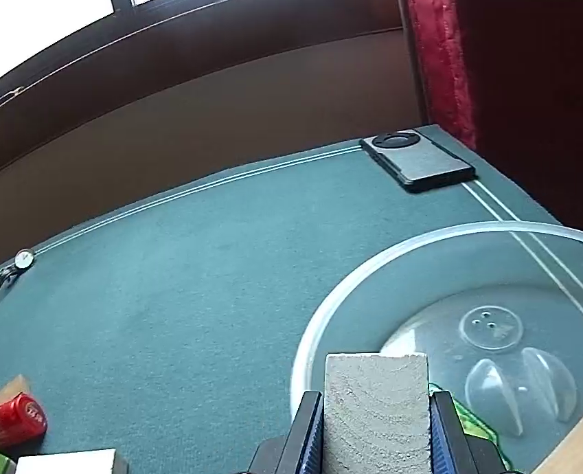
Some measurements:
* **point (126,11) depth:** 67.5 cm
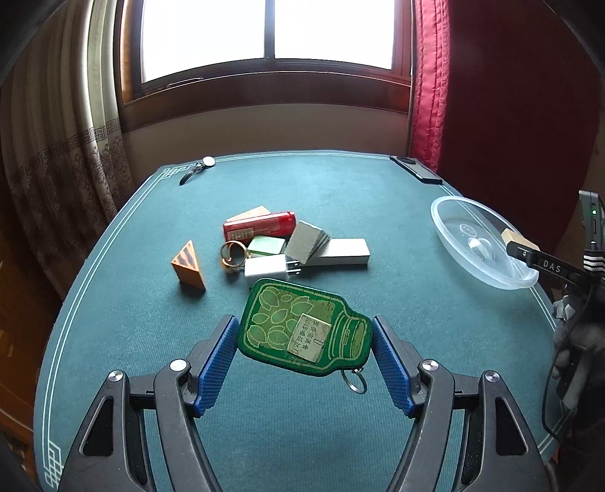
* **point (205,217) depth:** 34.1 cm
